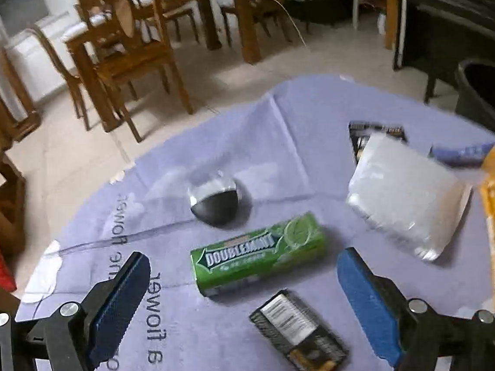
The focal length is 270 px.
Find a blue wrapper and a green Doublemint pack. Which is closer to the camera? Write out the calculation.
Blue wrapper: pixel (459, 155), depth ~ 19.0 cm
Green Doublemint pack: pixel (258, 253), depth ~ 15.1 cm
Comparison: 15.1 < 19.0
Closer: green Doublemint pack
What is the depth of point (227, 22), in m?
2.32
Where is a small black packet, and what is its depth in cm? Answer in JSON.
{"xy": [300, 336], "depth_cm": 13.1}
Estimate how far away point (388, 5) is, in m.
1.72
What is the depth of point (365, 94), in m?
0.29
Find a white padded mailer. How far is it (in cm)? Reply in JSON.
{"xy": [409, 197], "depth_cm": 16.0}
